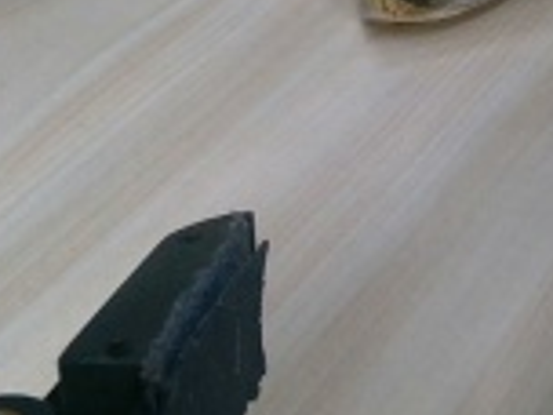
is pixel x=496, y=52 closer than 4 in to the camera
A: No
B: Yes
A
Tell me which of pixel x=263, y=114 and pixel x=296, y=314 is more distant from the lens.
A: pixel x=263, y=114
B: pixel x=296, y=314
A
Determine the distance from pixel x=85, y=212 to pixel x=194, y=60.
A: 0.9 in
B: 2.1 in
B
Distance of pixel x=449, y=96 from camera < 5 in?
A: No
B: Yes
A
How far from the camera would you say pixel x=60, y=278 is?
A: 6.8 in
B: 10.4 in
A
